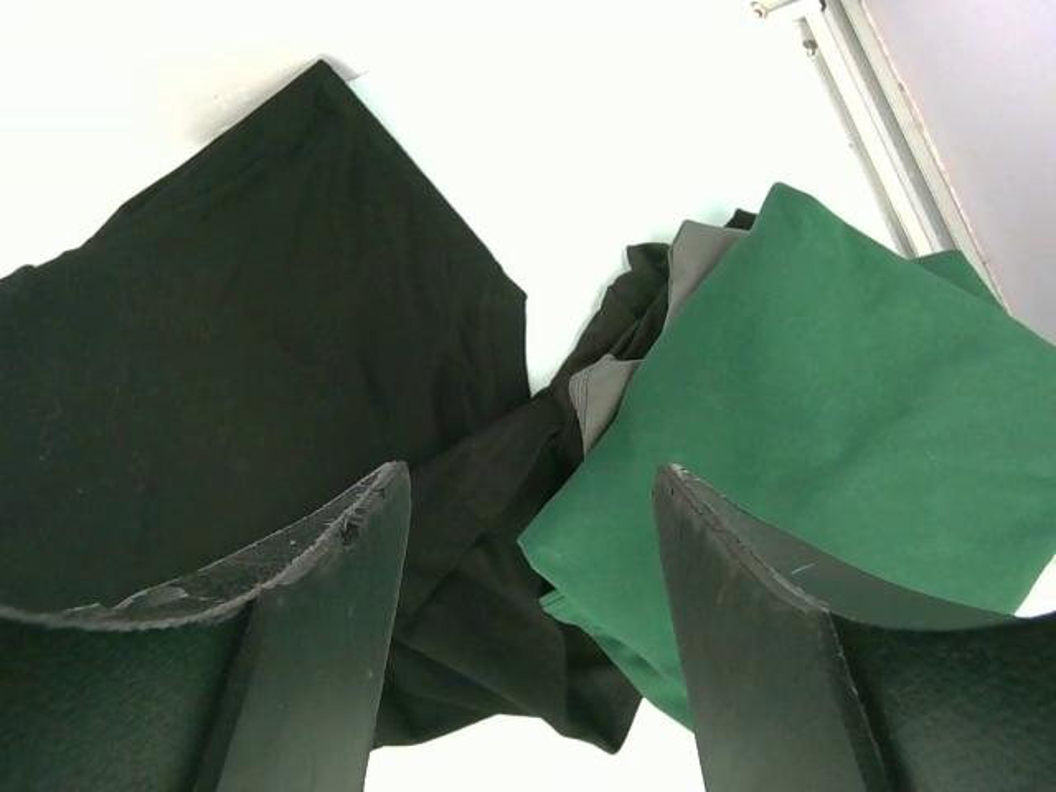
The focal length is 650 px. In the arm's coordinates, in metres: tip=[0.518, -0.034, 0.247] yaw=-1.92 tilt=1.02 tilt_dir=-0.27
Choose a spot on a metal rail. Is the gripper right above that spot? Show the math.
Metal rail: pixel (885, 116)
Where the gripper would land: (578, 477)
Gap right in the picture ≈ 0.185 m
Gap up in the picture ≈ 0.219 m
Picture right, in the arm's axes = (cos(yaw), sin(yaw)) = (cos(-1.92), sin(-1.92)) = (-0.342, -0.940)
Picture up, in the arm's axes = (-sin(yaw), cos(yaw)) = (0.940, -0.342)
Move = gap right * picture right + gap up * picture up = 0.185 * (-0.342, -0.940) + 0.219 * (0.940, -0.342) = (0.143, -0.249) m
Goal = tip + move = (0.518, -0.034) + (0.143, -0.249) = (0.661, -0.283) m
Distance to move = sqrt(0.143^2 + (-0.249)^2) = 0.287 m
Lined up (within 0.02 m)? 0.287 >= 0.02, so no
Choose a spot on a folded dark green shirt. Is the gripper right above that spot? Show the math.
Folded dark green shirt: pixel (825, 413)
Where the gripper would land: (578, 477)
Gap right in the picture ≈ 0.103 m
Gap up in the picture ≈ 0.024 m
Picture right, in the arm's axes = (cos(yaw), sin(yaw)) = (cos(-1.92), sin(-1.92)) = (-0.342, -0.940)
Picture up, in the arm's axes = (-sin(yaw), cos(yaw)) = (0.940, -0.342)
Move = gap right * picture right + gap up * picture up = 0.103 * (-0.342, -0.940) + 0.024 * (0.940, -0.342) = (-0.013, -0.105) m
Goal = tip + move = (0.518, -0.034) + (-0.013, -0.105) = (0.505, -0.139) m
Distance to move = sqrt((-0.013)^2 + (-0.105)^2) = 0.106 m
Lined up (within 0.02 m)? 0.106 >= 0.02, so no
